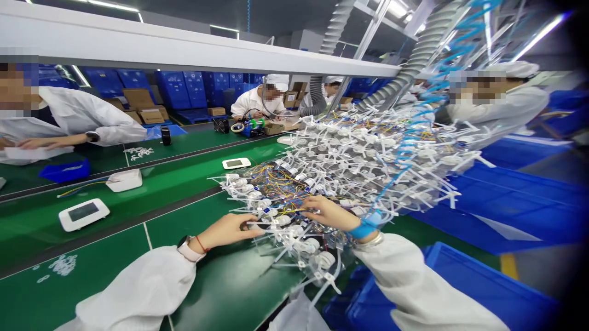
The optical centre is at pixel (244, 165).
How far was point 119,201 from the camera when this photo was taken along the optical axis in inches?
18.97

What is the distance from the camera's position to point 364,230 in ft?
0.868

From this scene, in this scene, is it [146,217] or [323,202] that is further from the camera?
[146,217]

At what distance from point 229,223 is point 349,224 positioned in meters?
0.235

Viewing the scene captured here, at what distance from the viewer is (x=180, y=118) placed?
4688mm

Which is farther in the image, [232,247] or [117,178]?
[117,178]

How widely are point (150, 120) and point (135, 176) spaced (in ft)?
10.372

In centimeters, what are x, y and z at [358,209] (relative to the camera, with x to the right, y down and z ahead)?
(31.9, 16.4, 40.1)

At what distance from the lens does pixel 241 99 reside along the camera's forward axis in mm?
1239

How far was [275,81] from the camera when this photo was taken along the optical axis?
3.382 feet

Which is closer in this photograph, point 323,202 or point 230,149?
point 323,202

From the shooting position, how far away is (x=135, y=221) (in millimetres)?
415

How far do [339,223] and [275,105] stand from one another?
138.1 cm

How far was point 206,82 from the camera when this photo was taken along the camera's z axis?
413.3 centimetres

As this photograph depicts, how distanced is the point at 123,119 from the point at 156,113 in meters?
2.974

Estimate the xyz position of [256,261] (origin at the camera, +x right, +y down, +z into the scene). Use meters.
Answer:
(0.029, 0.307, 0.345)

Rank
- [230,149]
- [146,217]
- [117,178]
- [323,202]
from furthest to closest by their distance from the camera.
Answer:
[230,149]
[117,178]
[146,217]
[323,202]

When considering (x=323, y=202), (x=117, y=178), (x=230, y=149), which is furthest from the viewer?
(x=230, y=149)

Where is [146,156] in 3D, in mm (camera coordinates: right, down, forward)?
(-504, -56, 735)

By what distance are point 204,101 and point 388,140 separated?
520.4cm

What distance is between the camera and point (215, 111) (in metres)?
3.566

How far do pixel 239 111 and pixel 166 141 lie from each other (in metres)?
0.804

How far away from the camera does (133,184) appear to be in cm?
54.0
